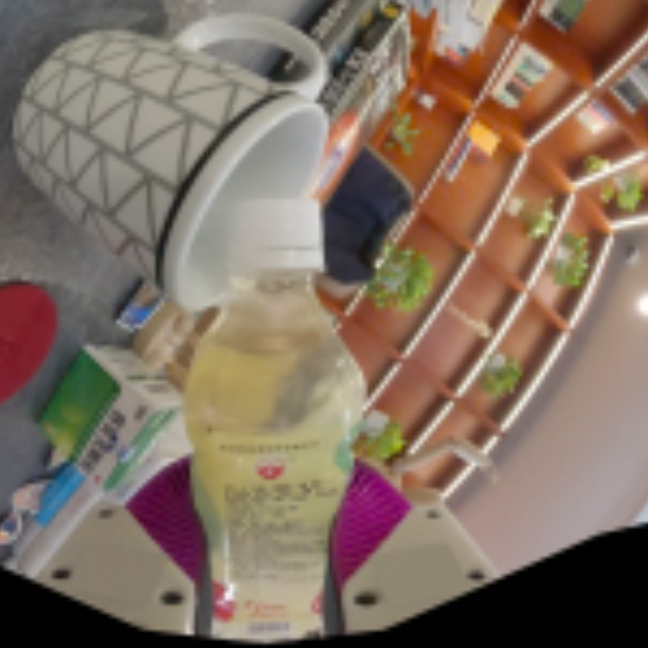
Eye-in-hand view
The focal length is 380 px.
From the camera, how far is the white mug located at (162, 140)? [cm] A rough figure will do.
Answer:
Around 8 centimetres.
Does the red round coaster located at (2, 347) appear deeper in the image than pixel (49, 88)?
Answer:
Yes
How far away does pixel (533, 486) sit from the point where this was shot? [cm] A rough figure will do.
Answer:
It's roughly 219 centimetres from the lens.
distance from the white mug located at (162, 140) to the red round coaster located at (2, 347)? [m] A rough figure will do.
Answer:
It's about 0.16 metres.
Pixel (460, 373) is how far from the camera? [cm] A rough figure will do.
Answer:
239 centimetres from the camera.
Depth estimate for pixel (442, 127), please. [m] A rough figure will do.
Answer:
About 2.16 metres.
